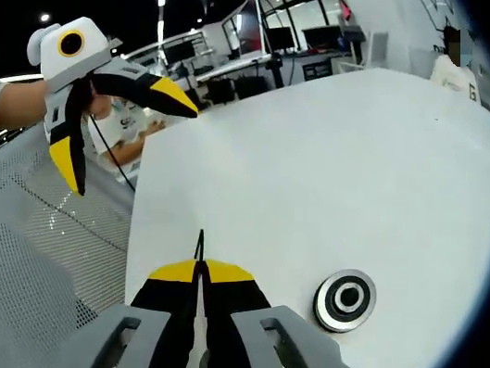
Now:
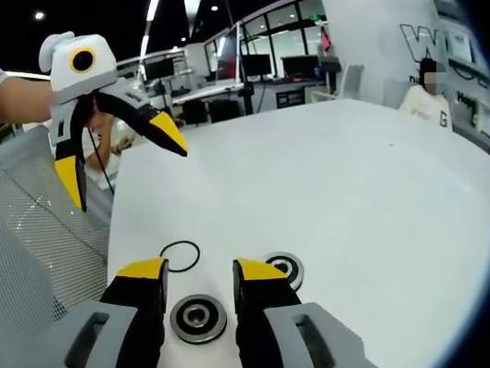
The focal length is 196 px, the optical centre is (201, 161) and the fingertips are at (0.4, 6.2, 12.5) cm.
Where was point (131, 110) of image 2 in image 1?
[129, 83]
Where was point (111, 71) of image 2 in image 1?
[104, 50]
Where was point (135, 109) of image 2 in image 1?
[134, 81]
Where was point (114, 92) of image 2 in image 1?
[110, 70]
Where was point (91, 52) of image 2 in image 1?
[78, 33]
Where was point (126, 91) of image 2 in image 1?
[123, 66]
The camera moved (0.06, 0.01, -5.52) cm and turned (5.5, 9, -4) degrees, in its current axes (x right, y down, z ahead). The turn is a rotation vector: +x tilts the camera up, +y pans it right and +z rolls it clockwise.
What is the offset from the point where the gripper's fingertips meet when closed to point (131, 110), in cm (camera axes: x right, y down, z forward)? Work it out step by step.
In image 1: (129, 83)
Lens distortion: noticeable, but triangulation still works here
With the camera's turn undone = (129, 83) rotated by (-5.5, -9, 4) degrees = (100, 93)
Parallax in x = 100 - 131 = -31 px
Pixels from centre = 100 - 201 = -101 px
Depth = (focal length · move right - pixels from centre · move ahead) / parallax = (196 · 0.06 - (-101) · (-5.52)) / (-31) = (11.76 - 557.52) / (-31) = -545.76 / (-31) = 17.6 cm
Right of the camera ≈ -6.8 cm
Down from the camera ≈ -4.9 cm
From the fingertips = (right, down, depth) - fingertips = (-6.8, -4.9, 17.6) - (0.4, 6.2, 12.5) = (-7.2, -11.1, 5.1) cm
Is that point where the fingertips would close? no
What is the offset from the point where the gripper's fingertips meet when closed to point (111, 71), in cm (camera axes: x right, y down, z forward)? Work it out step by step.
In image 1: (104, 50)
Lens distortion: too large to triangulate
Estimated depth ≈ 17.8 cm
Right of the camera ≈ -9.6 cm
Down from the camera ≈ -9.6 cm
From the fingertips = (right, down, depth) - fingertips = (-9.6, -9.6, 17.8) - (0.4, 6.2, 12.5) = (-10.0, -15.8, 5.3) cm
Is that point where the fingertips would close? no
